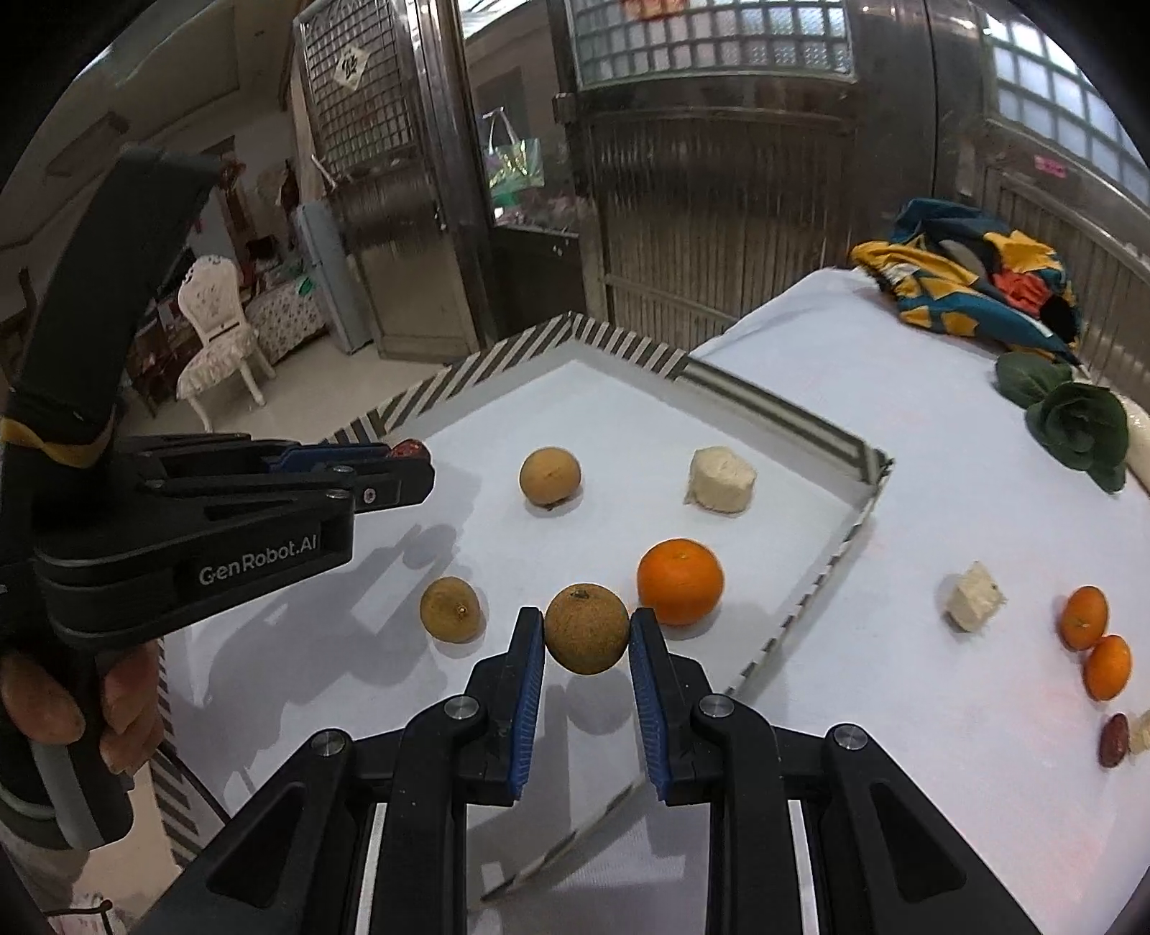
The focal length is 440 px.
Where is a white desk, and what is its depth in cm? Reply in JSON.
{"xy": [888, 440], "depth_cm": 22.1}
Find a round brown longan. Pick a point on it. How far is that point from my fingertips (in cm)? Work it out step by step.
Where the fingertips would meet: at (582, 633), depth ≈ 12.9 cm
Round brown longan: at (588, 628), depth ≈ 11.0 cm
Forward = object depth - fingertip depth = 11.0 - 12.9 = -1.9 cm
Right of the fingertips ≈ 0.1 cm
Down from the fingertips ≈ -0.7 cm
Total distance = √(forward² + right² + down²) = √((-1.9)² + 0.1² + (-0.7)²) = 2.0 cm
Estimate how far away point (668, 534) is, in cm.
19.2
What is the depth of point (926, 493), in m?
0.190
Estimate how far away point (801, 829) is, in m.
0.101
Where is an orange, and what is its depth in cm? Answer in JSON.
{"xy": [680, 581], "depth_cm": 14.8}
